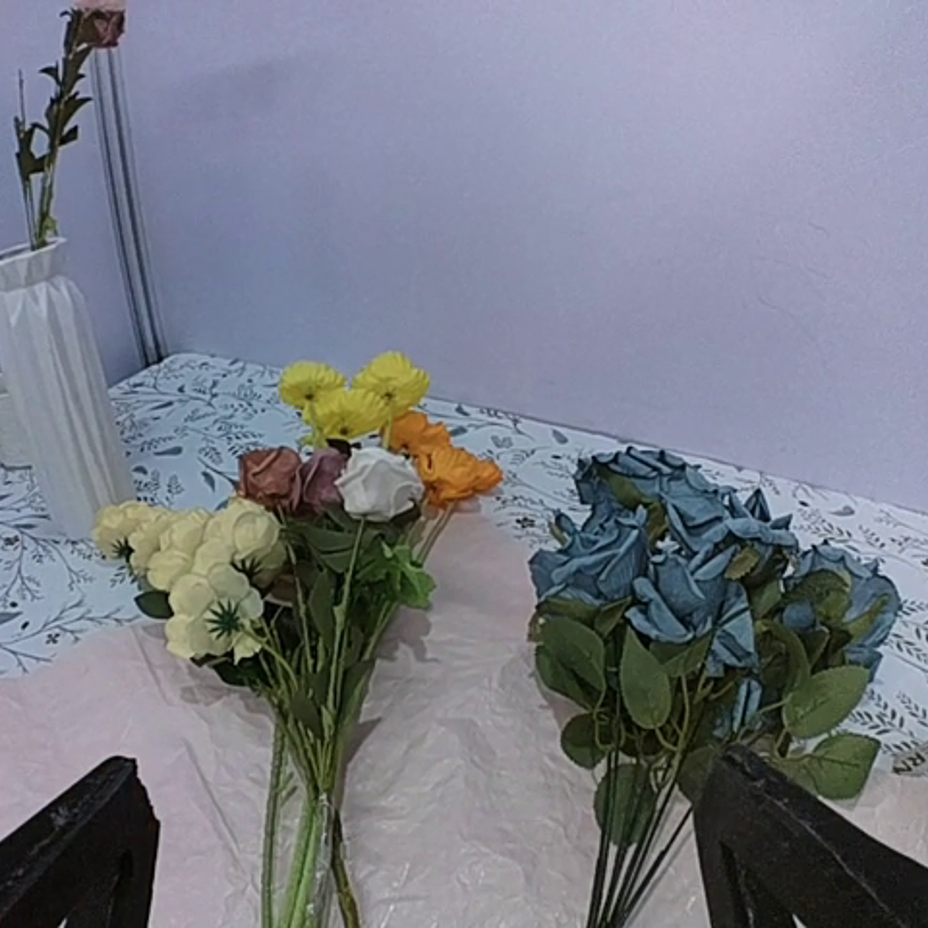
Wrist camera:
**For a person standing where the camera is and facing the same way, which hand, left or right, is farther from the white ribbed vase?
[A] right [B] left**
[A]

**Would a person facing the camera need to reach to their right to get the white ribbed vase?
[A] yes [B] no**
[A]

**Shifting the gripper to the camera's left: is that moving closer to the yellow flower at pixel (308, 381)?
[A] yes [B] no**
[A]

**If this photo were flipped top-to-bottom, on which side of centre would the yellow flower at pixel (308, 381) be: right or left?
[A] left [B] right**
[A]

